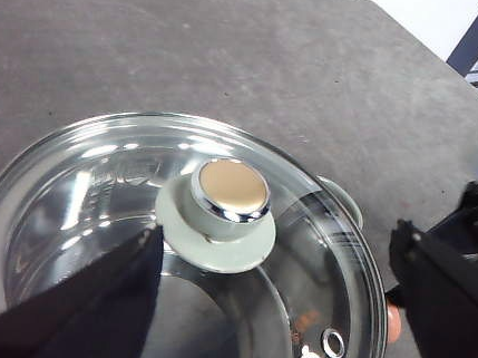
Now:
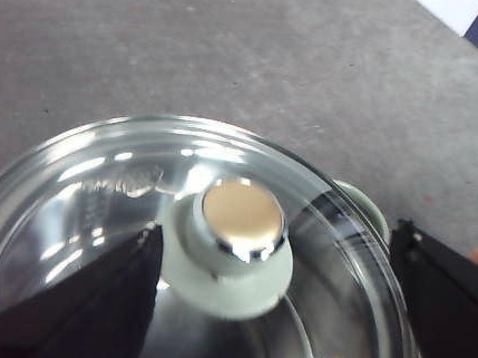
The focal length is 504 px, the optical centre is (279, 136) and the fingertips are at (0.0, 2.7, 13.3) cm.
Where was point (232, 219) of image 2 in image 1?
[224, 189]
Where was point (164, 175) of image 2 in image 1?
[162, 166]
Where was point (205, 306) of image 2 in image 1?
[200, 262]
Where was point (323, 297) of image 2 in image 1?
[302, 273]
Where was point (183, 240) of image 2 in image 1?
[181, 209]
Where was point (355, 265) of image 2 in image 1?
[330, 244]
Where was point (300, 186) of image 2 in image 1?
[285, 179]
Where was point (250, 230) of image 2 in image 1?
[239, 199]
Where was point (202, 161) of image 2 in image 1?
[196, 154]
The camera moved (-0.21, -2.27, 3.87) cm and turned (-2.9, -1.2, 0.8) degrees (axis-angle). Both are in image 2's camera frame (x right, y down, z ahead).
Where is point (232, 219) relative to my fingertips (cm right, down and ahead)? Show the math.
Same point in image 1: (224, 189)
Lens distortion: small
With the camera's turn undone = (224, 189) rotated by (2.9, 1.2, -0.8) degrees = (235, 164)
Parallax in y = 164 - 219 = -55 px
Pixels from centre = 164 - 136 = 28 px
Depth = (focal length * move down - pixels from centre * move ahead) / parallax = (504 * (-2.27) - 28 * 3.87) / (-55) = (-1144.08 - 108.36) / (-55) = -1252.44 / (-55) = 22.8 cm
Right of the camera = (x - centre x) * depth / focal length = (232 - 279) * 22.8 / 504 = -2.1 cm
Down from the camera = (y - centre y) * depth / focal length = (219 - 136) * 22.8 / 504 = 3.8 cm
From the fingertips = (right, down, depth) - fingertips = (-2.1, 3.8, 22.8) - (0.0, 2.7, 13.3) = (-2.1, 1.1, 9.5) cm
Between the fingers? no
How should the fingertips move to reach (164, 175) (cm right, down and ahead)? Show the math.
Same point in image 1: (162, 166)
Lens distortion: small
With the camera's turn undone = (162, 166) rotated by (2.9, 1.2, -0.8) degrees = (174, 142)
Parallax in y = 142 - 175 = -33 px
Pixels from centre = 142 - 136 = 6 px
Depth = (focal length * move down - pixels from centre * move ahead) / parallax = (504 * (-2.27) - 6 * 3.87) / (-33) = (-1144.08 - 23.22) / (-33) = -1167.3 / (-33) = 35.4 cm
Right of the camera = (x - centre x) * depth / focal length = (164 - 279) * 35.4 / 504 = -8.1 cm
Down from the camera = (y - centre y) * depth / focal length = (175 - 136) * 35.4 / 504 = 2.7 cm
From the fingertips = (right, down, depth) - fingertips = (-8.1, 2.7, 35.4) - (0.0, 2.7, 13.3) = (-8.1, 0.0, 22.1) cm
Between the fingers? no
